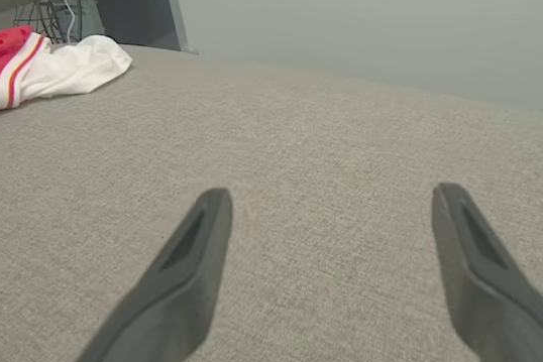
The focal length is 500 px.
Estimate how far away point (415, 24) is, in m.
0.664
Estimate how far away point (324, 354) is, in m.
0.176
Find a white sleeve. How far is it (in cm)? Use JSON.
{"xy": [71, 68], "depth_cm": 42.8}
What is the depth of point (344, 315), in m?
0.190
